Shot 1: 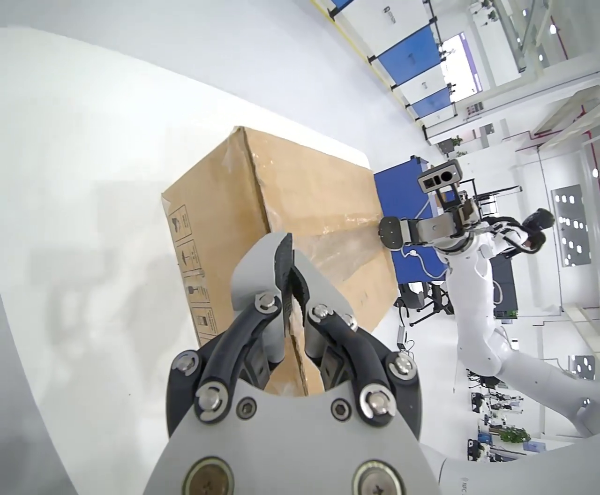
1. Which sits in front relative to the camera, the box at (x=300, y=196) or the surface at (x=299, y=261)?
the surface at (x=299, y=261)
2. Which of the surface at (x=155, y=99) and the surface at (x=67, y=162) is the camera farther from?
the surface at (x=155, y=99)
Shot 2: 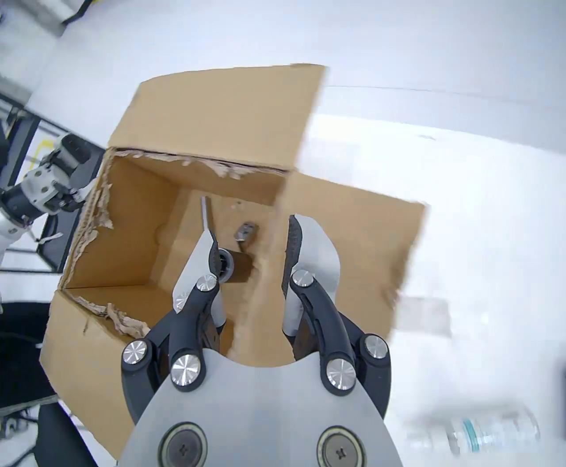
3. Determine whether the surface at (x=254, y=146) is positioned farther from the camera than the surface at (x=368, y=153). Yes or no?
no
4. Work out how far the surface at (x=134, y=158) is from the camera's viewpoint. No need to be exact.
approximately 32 centimeters
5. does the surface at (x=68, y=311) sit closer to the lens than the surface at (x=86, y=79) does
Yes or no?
yes
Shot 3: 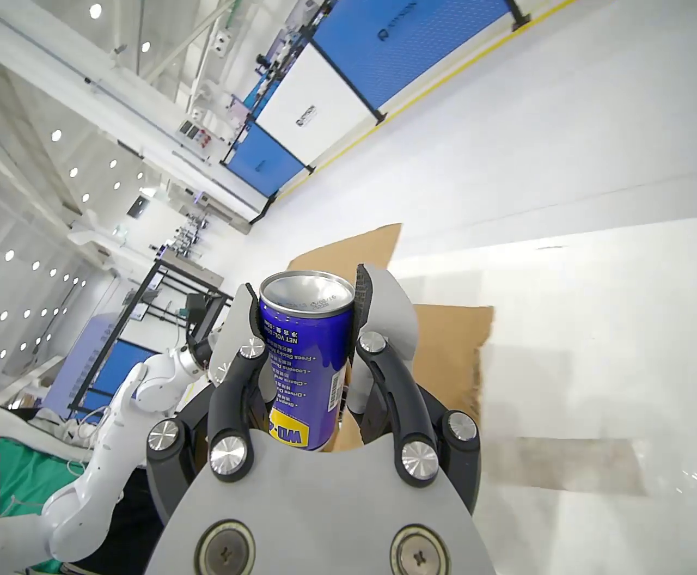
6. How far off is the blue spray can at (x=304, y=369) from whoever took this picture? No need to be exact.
approximately 11 centimeters
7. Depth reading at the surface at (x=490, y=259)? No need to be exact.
approximately 40 centimeters
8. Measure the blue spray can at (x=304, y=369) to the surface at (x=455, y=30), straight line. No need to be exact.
approximately 302 centimeters
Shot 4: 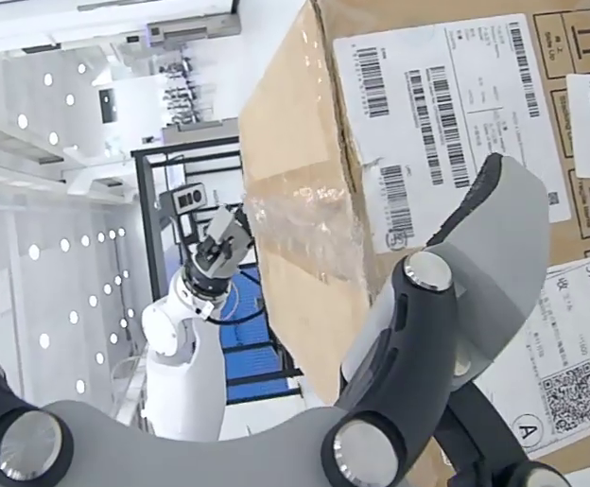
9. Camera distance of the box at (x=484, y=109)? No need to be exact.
approximately 22 centimeters
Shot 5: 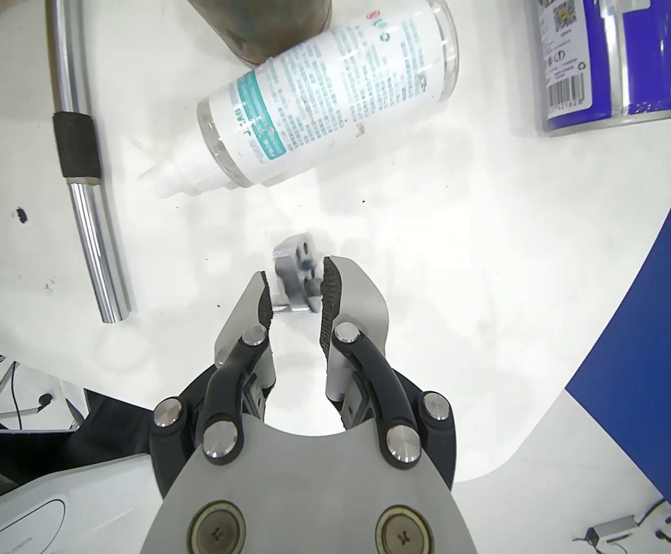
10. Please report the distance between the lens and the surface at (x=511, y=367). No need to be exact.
approximately 15 centimeters
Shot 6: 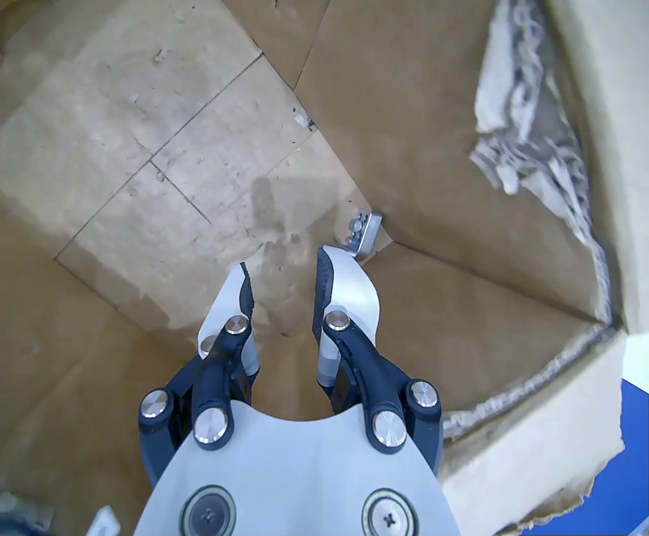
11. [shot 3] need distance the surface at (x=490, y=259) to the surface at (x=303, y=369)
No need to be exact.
approximately 39 centimeters
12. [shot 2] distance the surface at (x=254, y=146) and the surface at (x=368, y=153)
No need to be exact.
approximately 21 centimeters
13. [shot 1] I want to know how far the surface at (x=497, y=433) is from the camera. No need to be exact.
approximately 499 centimeters
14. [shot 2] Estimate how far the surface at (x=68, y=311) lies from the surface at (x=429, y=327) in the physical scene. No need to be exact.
approximately 48 centimeters
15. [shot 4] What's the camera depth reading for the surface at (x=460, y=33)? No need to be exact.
approximately 21 centimeters
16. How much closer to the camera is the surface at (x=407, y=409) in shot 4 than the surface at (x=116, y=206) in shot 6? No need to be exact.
11 centimeters
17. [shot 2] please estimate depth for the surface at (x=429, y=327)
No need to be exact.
approximately 26 centimeters
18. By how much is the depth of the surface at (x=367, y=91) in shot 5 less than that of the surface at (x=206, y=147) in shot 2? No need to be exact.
15 centimeters
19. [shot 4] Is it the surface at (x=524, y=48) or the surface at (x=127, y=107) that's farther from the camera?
the surface at (x=127, y=107)
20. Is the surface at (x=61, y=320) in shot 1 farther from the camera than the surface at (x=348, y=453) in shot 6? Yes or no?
yes
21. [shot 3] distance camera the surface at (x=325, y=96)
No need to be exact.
approximately 299 centimeters
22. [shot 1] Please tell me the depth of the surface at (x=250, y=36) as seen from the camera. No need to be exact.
approximately 149 centimeters
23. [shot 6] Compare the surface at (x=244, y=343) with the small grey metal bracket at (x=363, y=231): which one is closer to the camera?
the surface at (x=244, y=343)
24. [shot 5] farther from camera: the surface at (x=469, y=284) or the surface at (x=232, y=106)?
the surface at (x=469, y=284)
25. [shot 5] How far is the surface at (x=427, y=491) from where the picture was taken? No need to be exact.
approximately 5 centimeters
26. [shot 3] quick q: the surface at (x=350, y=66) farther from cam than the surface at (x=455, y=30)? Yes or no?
yes
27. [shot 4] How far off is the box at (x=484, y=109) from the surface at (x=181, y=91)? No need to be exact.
approximately 590 centimeters
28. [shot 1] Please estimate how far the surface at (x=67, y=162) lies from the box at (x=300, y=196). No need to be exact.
approximately 23 centimeters
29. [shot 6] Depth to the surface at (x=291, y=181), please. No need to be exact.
approximately 20 centimeters
